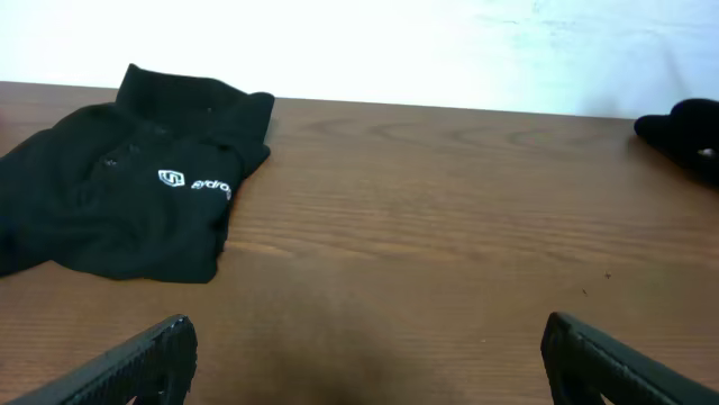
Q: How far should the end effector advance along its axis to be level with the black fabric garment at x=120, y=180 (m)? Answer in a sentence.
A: Moving straight along its axis, the tool tip reaches the level of the black fabric garment at x=120, y=180 after 0.228 m.
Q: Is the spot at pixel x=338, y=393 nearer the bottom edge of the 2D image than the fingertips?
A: Yes.
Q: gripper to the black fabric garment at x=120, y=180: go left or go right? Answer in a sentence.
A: In this image, the black fabric garment at x=120, y=180 sits on the gripper's left.
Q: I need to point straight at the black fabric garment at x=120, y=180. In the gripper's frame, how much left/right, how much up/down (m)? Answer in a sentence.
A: In the gripper frame, pointing the fingers straight at the black fabric garment at x=120, y=180 calls for a shift of 0.216 m left and 0.052 m down.
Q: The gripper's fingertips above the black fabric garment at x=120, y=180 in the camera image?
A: No.
